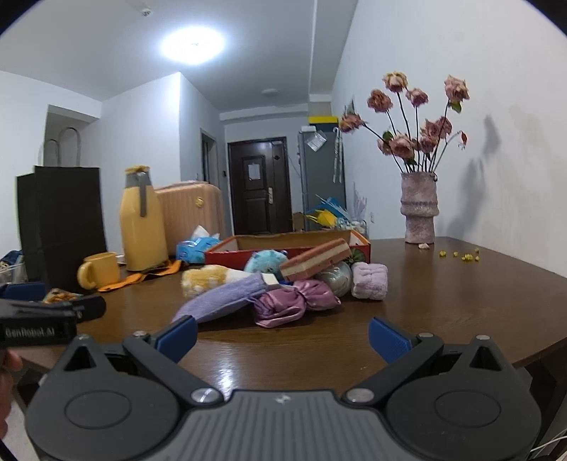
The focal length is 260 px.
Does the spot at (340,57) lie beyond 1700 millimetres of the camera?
Yes

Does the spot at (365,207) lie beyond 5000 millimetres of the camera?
No

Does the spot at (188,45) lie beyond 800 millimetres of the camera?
Yes

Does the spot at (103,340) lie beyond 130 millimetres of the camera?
Yes

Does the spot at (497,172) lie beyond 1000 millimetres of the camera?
No

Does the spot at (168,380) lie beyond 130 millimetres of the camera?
No

